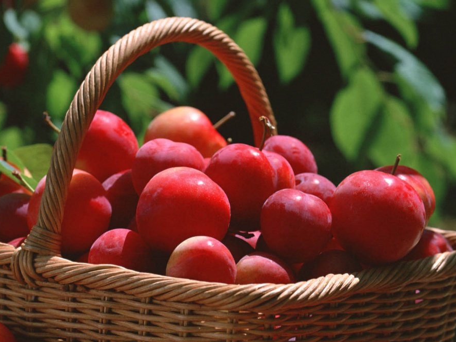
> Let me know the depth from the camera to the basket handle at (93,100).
0.576m.
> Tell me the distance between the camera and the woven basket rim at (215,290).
0.511m.
